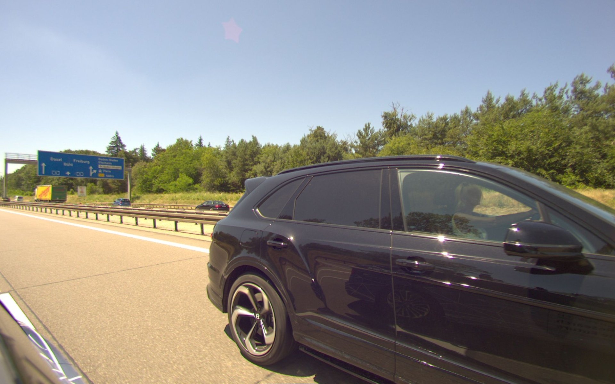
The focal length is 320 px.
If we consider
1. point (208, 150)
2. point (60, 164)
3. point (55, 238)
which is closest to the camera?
point (55, 238)

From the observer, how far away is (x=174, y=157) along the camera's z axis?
258 feet

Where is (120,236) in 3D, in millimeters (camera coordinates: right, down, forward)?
(-6505, 1576, 11440)

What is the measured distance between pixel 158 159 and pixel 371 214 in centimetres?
8359

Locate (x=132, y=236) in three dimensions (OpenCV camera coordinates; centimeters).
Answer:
(-595, 155, 1118)

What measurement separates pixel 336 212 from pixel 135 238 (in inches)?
376

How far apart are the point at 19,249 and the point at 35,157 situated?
63.6 m

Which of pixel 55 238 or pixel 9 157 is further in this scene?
pixel 9 157

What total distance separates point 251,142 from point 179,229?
6457 centimetres

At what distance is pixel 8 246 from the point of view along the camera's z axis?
9.31 metres

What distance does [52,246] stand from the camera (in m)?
9.16

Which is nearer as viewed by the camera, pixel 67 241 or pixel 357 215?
pixel 357 215

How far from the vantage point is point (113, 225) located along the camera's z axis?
50.5ft

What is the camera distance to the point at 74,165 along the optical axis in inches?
2425

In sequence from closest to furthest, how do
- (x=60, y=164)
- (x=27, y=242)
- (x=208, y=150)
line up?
1. (x=27, y=242)
2. (x=60, y=164)
3. (x=208, y=150)

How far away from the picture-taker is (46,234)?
12.0 metres

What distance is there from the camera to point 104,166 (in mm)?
65415

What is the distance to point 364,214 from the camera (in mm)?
3506

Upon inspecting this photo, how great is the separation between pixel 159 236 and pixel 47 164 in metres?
63.4

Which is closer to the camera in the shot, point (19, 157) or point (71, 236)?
point (71, 236)

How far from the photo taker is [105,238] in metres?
10.7

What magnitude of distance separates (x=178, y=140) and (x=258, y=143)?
23306mm

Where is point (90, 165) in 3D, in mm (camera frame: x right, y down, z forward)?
(-42173, -4939, 63607)
